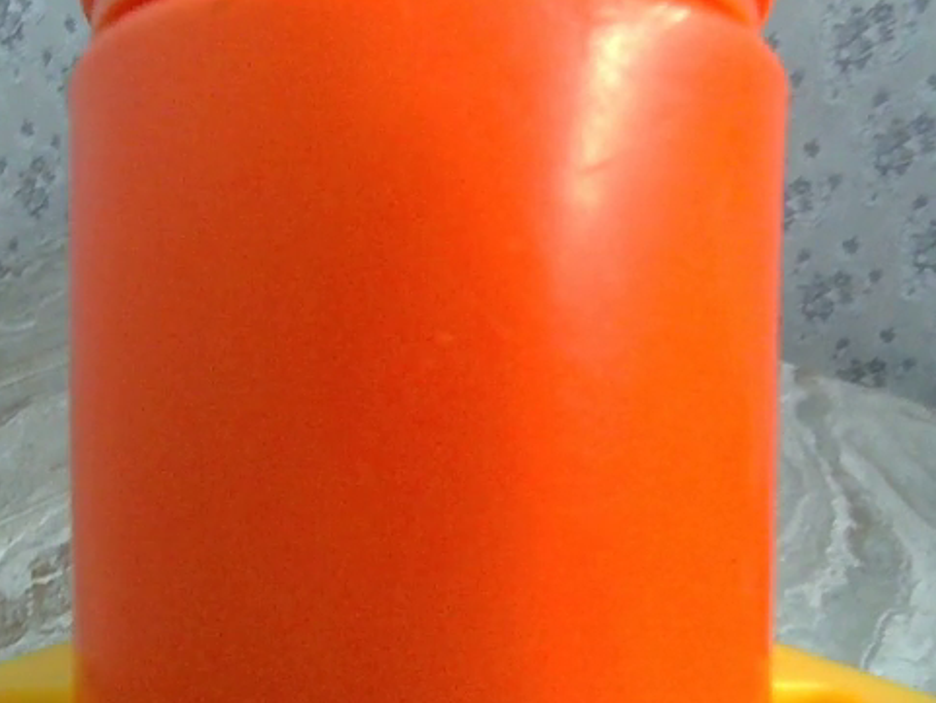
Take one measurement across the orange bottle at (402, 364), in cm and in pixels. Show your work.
Actual size ≈ 5.1 cm
Edge pixels: (74, 364), (775, 364)
Apparent size = 775 - 74 = 701 px
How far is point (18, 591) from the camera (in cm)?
34.6
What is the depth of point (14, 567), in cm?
35.5
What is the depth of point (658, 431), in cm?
4.9
